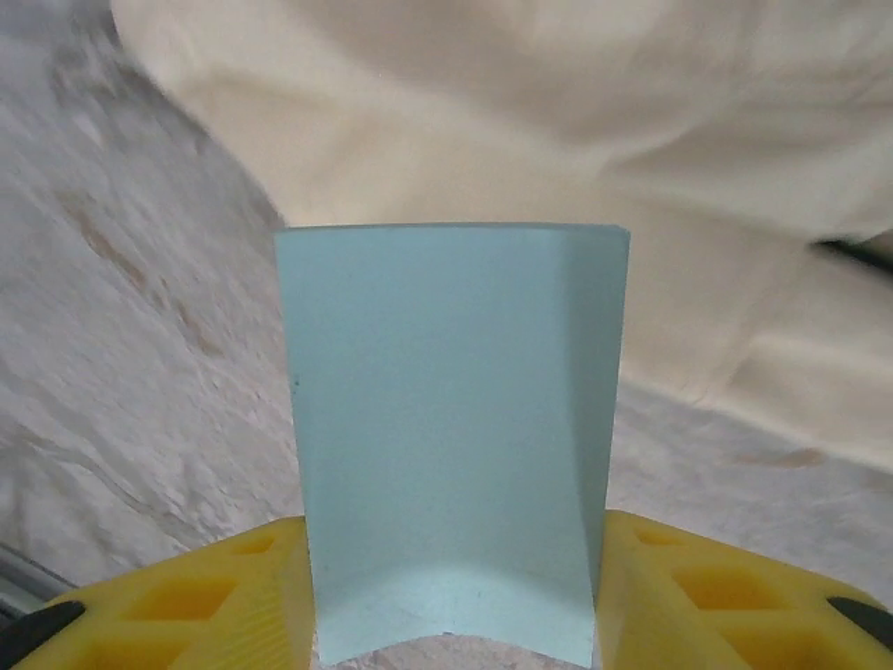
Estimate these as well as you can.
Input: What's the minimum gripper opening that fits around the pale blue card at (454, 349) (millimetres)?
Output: It's about 47 millimetres across.
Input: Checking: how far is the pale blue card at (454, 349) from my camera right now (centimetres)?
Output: Depth: 7.9 centimetres.
